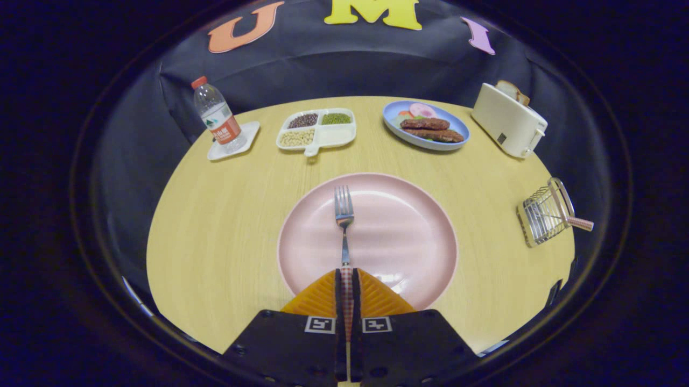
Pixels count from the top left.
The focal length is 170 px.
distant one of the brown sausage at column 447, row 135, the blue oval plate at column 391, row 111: the blue oval plate
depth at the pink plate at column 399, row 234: 200 mm
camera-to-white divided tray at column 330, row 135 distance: 310 mm
